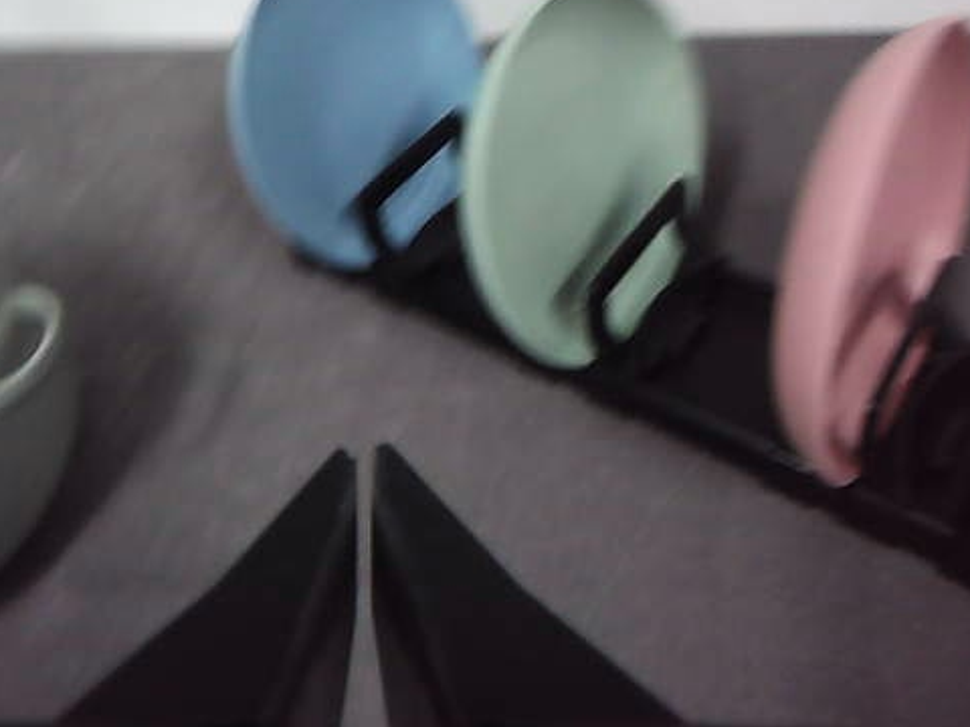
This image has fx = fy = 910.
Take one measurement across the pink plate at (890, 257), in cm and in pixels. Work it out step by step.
Physical size: about 17.4 cm
Opposite edges: (798, 450), (952, 18)
Apparent size = sqrt((952 - 798)^2 + (450 - 18)^2) = 459 px
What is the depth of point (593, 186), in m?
0.50
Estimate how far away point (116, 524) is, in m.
0.48
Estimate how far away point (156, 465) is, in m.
0.50
